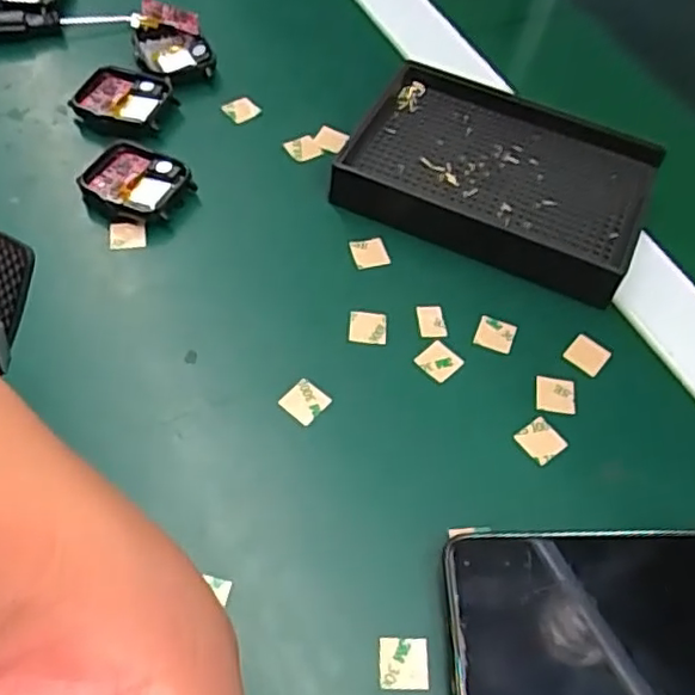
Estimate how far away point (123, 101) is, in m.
0.360
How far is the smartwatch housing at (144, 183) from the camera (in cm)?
33.4
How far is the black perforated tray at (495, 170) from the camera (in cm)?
34.2
